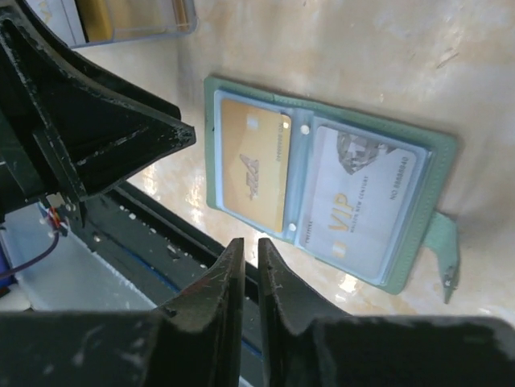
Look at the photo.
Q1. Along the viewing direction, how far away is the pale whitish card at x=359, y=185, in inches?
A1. 7.6 inches.

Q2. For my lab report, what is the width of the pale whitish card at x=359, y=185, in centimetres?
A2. 5.5 centimetres.

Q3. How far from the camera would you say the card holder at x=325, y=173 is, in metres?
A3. 0.203 metres.

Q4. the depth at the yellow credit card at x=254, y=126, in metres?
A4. 0.220 metres.

